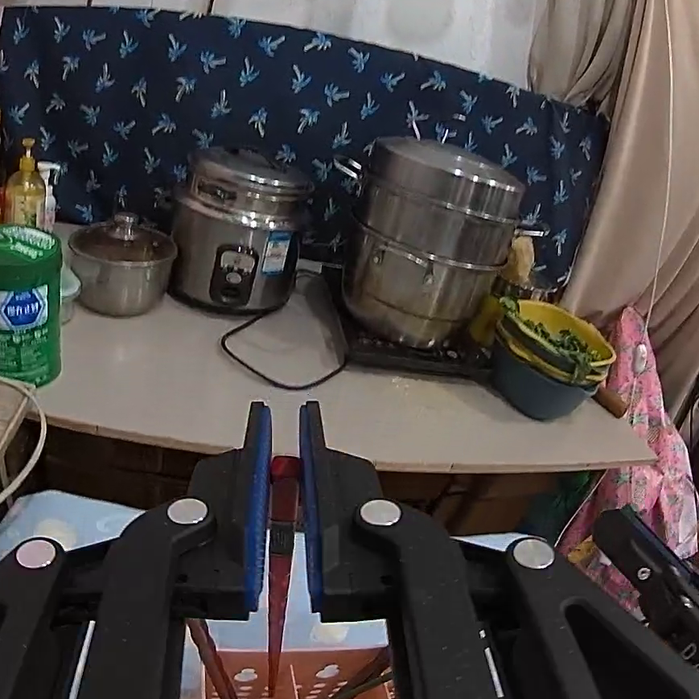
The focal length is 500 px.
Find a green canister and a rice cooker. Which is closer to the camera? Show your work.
Green canister: pixel (16, 308), depth ≈ 51.2 cm
Rice cooker: pixel (240, 248), depth ≈ 80.8 cm
Compare the depths: 51.2 < 80.8
Closer: green canister
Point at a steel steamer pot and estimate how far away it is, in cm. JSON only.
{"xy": [433, 240], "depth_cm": 73.5}
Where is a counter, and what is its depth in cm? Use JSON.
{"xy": [203, 376], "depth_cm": 69.8}
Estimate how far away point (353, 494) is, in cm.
8.7
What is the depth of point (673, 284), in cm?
101.5
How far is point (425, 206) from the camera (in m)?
0.72
